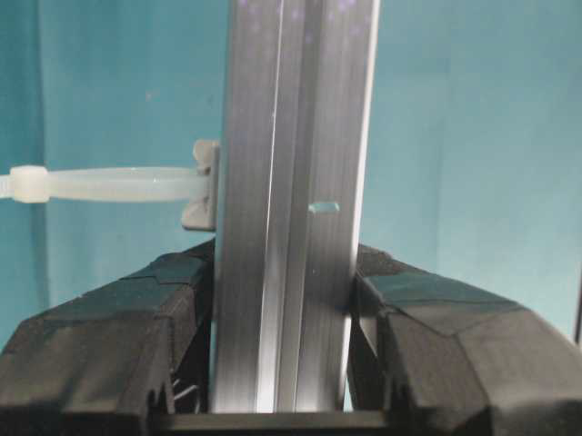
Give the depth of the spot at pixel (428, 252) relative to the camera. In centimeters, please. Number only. 50.6
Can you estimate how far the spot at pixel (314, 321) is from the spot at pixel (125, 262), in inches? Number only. 16.0
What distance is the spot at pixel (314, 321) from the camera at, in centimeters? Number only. 11.6
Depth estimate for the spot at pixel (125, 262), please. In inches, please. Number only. 19.5
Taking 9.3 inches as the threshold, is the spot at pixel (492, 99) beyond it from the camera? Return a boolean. true
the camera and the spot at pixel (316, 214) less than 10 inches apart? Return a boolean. true
